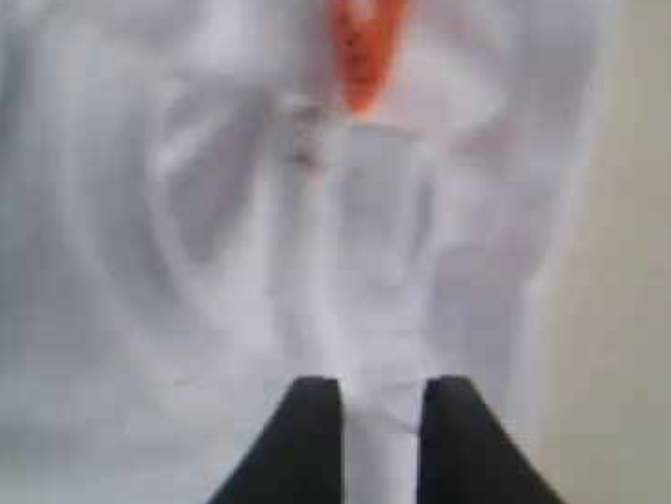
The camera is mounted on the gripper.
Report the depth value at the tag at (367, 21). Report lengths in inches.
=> roughly 8.4 in
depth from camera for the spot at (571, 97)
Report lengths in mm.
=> roughly 215 mm
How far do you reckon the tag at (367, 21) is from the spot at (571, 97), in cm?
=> roughly 5.2 cm
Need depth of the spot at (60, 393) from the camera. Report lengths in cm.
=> roughly 21.7 cm
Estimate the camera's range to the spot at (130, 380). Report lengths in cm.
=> roughly 21.4 cm
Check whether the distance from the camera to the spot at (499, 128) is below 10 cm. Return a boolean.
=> false
